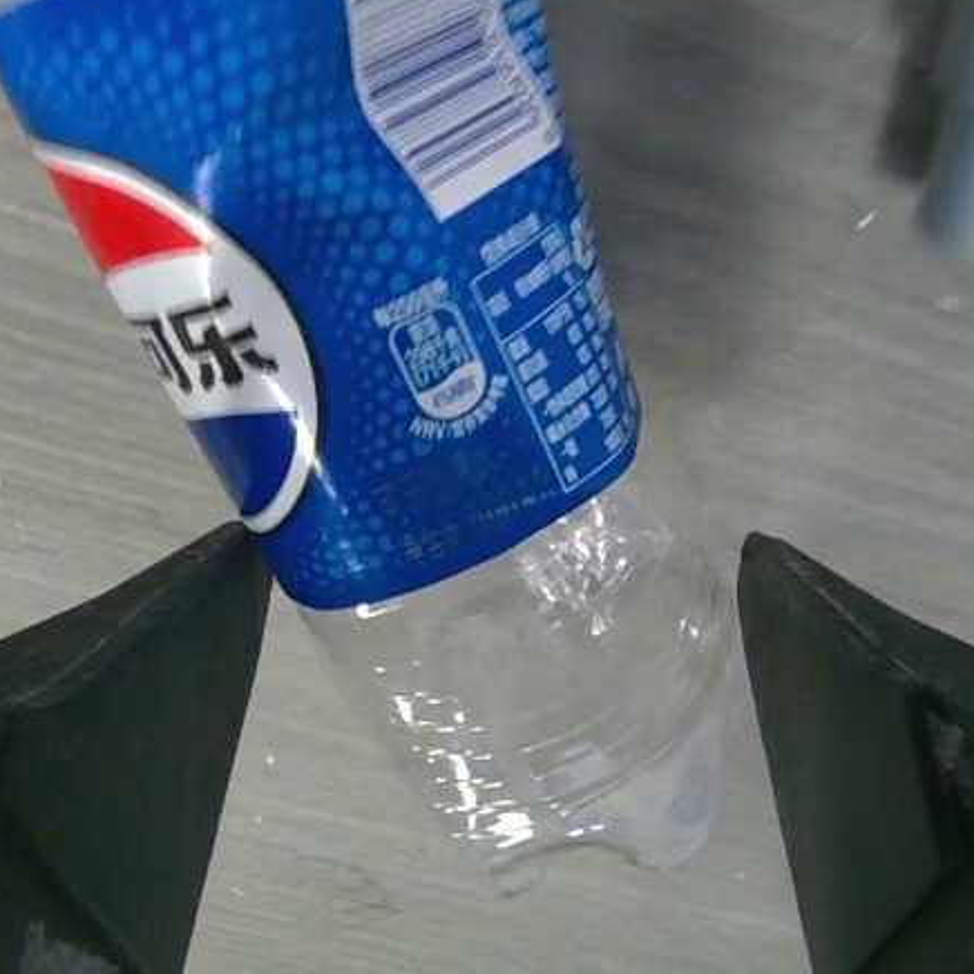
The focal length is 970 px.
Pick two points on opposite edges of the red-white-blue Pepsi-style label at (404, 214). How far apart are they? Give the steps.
Physical size ≈ 5.3 cm
Edges: (136, 334), (563, 144)
Size in the image = √((563 − 136)² + (334 − 144)²) = 467 px
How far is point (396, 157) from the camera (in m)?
0.100
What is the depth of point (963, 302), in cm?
15.9
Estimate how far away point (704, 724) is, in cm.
13.5
